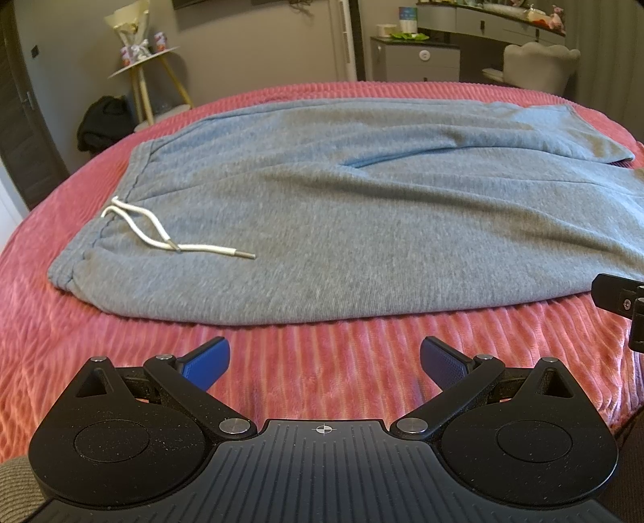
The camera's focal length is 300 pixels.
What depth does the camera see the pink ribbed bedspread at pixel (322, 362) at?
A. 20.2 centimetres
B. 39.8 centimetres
A. 20.2 centimetres
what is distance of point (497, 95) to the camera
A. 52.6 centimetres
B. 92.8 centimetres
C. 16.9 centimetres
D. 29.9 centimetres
A. 52.6 centimetres
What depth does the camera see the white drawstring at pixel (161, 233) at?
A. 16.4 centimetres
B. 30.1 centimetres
B. 30.1 centimetres
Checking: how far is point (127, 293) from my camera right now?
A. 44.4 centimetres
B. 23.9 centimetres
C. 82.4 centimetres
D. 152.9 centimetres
B. 23.9 centimetres
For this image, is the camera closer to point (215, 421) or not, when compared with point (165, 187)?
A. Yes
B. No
A. Yes
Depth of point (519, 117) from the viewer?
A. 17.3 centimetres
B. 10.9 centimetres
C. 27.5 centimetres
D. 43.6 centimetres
D. 43.6 centimetres
